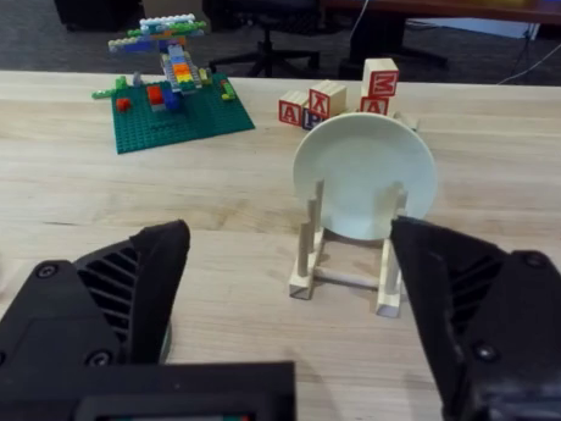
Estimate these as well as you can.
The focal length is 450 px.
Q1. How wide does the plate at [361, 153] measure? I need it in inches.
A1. It's about 4.3 in across.

